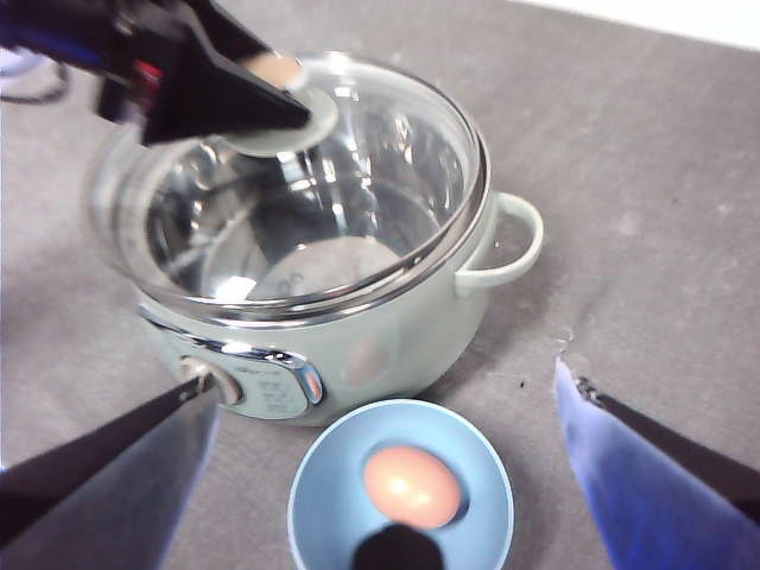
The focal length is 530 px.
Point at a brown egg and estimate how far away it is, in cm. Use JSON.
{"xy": [412, 485], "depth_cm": 31.2}
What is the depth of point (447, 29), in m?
0.706
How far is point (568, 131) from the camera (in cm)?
55.5
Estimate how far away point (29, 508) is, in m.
0.055
